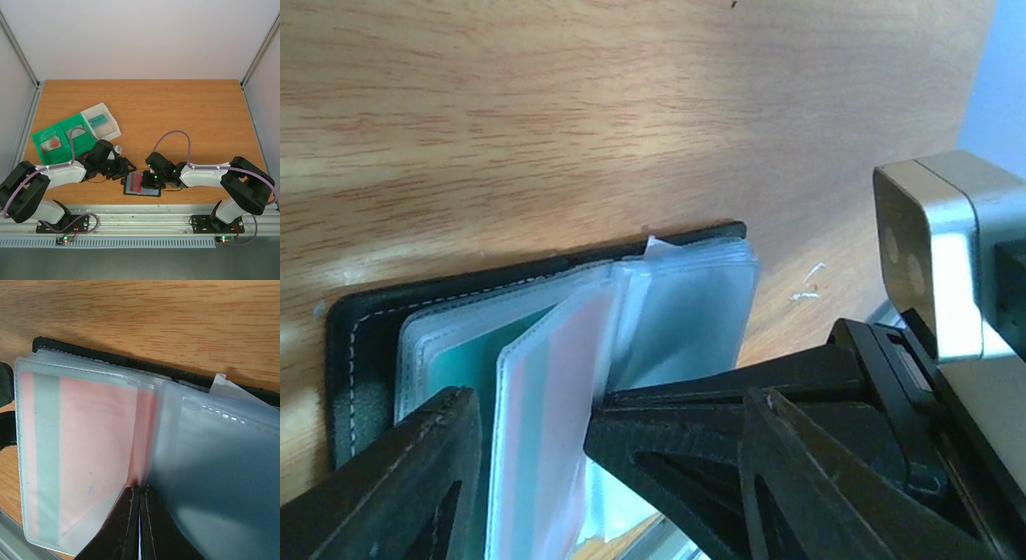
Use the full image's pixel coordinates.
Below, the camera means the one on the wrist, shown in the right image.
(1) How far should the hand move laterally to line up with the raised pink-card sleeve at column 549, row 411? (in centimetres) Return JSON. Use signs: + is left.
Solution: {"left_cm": 1.4}
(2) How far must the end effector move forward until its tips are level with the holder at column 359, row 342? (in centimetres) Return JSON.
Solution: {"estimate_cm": 0.6}
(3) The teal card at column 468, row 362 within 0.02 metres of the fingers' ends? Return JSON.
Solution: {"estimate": false}
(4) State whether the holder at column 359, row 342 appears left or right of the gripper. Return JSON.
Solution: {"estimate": "left"}
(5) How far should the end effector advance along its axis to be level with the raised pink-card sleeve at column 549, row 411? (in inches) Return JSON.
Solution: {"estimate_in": 0.9}
